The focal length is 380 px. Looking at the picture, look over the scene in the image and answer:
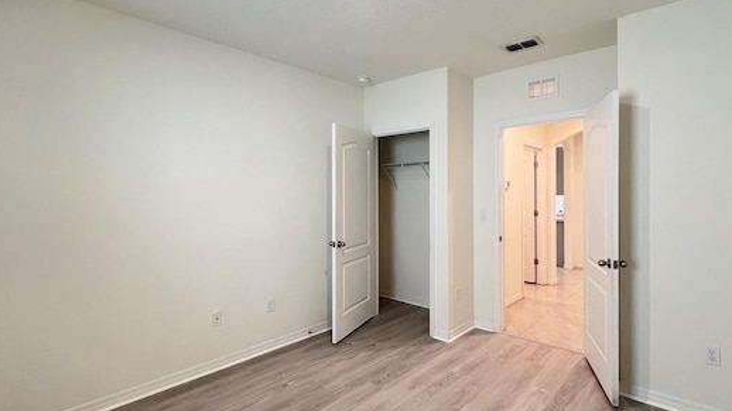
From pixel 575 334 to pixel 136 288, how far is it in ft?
12.5

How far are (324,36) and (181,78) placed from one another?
1125 mm

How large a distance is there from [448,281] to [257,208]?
6.20ft

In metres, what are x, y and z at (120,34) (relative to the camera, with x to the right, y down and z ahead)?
(-1.64, -1.16, 2.66)

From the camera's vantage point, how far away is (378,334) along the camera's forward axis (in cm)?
382

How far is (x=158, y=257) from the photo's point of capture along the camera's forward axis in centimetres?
287

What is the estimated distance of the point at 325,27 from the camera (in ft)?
8.96

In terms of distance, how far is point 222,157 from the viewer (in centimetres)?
319

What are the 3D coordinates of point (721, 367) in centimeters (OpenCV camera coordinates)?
(215, 98, 211)

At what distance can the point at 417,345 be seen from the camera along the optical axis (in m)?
3.50

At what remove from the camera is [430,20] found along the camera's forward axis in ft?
8.41

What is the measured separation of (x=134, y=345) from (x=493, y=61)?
3.63m

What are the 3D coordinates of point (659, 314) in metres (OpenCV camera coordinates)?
(1.94, 0.72, 2.33)

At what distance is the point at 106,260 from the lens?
265cm

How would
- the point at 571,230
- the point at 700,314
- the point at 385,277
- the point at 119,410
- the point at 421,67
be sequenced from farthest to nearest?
the point at 571,230 → the point at 385,277 → the point at 421,67 → the point at 119,410 → the point at 700,314

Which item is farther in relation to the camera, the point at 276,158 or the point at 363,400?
the point at 276,158

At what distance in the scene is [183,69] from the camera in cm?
296

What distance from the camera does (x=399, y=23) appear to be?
8.60 feet

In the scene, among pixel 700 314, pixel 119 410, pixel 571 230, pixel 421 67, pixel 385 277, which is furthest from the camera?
pixel 571 230

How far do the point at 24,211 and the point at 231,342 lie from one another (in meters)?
1.66

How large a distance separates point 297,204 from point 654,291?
2965 mm

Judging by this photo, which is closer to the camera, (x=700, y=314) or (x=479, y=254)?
(x=700, y=314)

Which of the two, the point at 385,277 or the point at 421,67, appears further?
the point at 385,277
